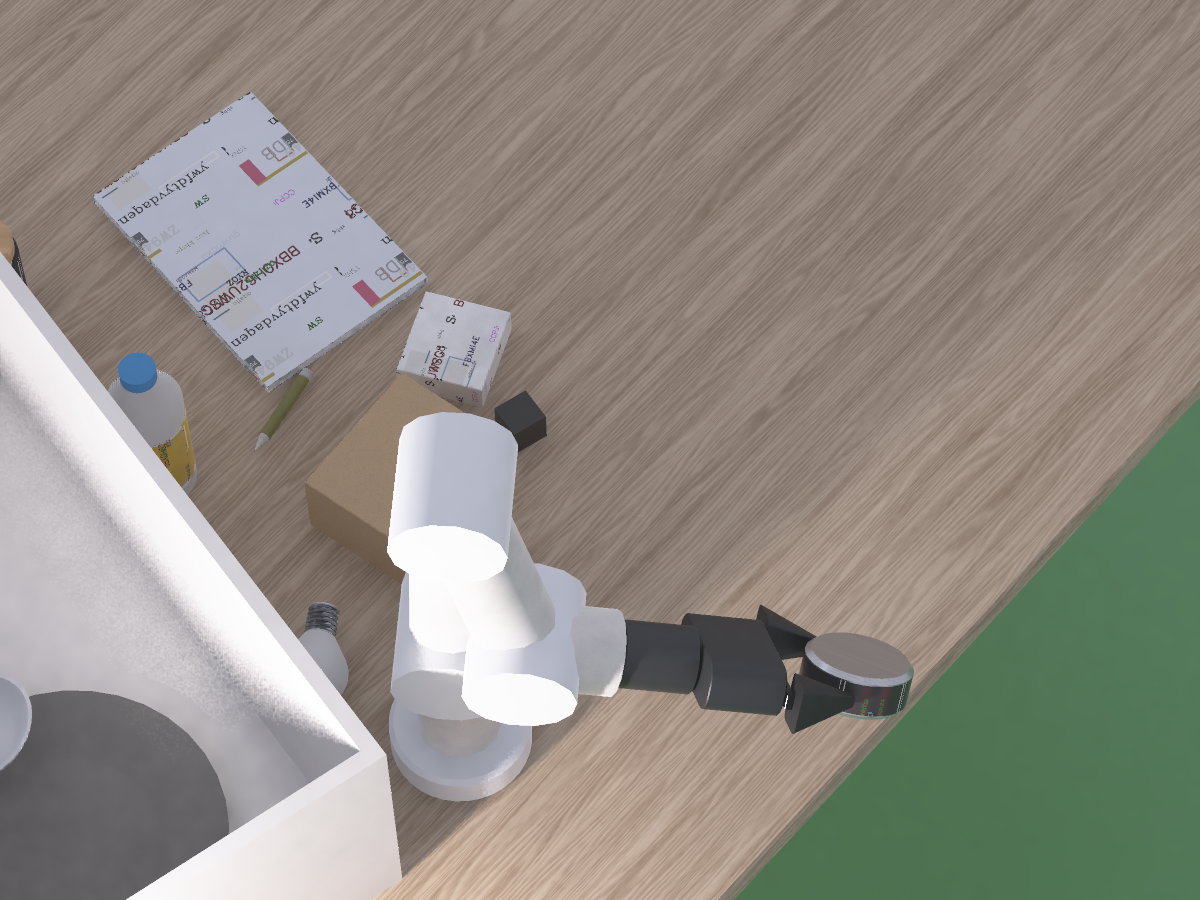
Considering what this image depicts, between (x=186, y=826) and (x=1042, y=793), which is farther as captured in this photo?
(x=1042, y=793)

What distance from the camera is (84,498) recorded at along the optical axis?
3.543 metres

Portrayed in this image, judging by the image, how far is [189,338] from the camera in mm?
3623

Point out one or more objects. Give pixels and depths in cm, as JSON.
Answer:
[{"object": "pen", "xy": [284, 406], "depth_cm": 357.6}, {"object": "book", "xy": [260, 241], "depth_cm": 365.9}]

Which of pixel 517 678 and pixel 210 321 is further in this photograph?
pixel 210 321

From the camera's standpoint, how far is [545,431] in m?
3.563

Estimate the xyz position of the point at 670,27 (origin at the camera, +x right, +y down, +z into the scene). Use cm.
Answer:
(6.2, -37.1, 377.8)

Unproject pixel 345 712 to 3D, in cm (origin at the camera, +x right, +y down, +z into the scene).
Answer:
(-18.9, 19.5, 319.8)

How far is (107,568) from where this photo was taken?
3.510 m

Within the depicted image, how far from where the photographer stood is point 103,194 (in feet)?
12.091

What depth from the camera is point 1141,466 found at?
459.0 centimetres

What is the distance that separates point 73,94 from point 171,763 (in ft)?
2.185

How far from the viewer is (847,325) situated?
3.621m

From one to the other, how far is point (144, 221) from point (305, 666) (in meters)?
0.600

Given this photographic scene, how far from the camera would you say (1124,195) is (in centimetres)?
368.2

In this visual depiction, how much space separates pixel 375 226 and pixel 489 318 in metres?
0.145

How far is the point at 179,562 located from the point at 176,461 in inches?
5.29

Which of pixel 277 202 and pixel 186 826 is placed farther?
pixel 277 202
